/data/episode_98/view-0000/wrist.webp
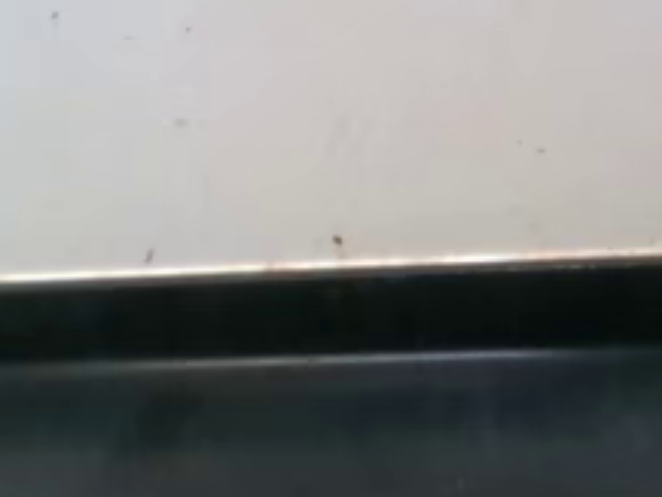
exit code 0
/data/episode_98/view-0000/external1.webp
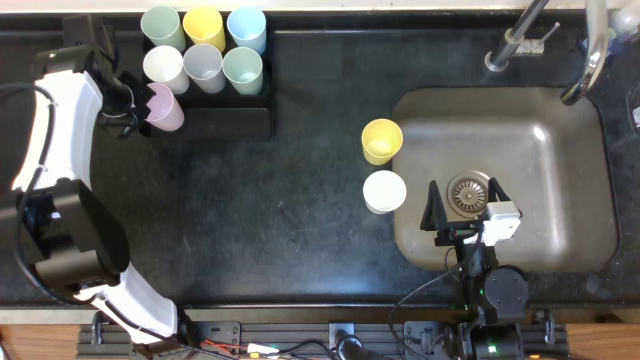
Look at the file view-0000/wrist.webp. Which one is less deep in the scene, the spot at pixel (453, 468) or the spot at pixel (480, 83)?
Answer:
the spot at pixel (453, 468)
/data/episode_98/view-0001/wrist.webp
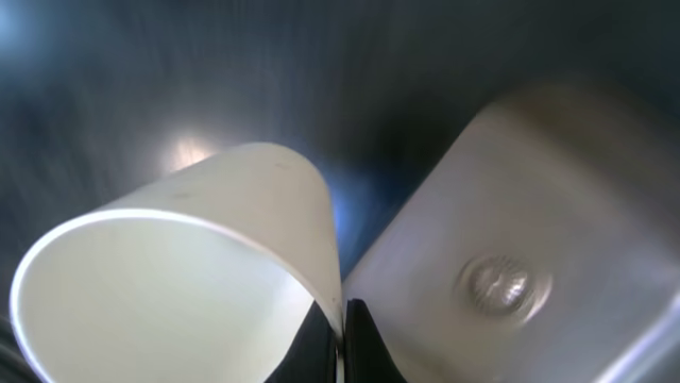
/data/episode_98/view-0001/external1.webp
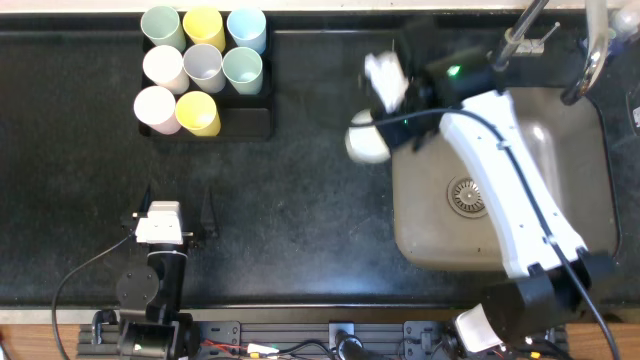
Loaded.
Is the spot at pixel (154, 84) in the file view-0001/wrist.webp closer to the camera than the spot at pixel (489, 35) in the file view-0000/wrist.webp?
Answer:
yes
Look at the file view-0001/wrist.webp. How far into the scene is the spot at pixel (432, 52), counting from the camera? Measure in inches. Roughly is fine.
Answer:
8 in
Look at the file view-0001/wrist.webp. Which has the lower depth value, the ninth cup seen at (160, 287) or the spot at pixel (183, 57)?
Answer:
the ninth cup seen at (160, 287)
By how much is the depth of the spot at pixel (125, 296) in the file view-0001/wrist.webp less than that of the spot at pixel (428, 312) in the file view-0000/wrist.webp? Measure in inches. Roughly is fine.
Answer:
16 in
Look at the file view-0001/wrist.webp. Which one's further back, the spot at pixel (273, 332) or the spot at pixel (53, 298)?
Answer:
the spot at pixel (273, 332)
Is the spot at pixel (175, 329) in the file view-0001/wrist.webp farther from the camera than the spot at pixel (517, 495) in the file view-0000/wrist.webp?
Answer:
no
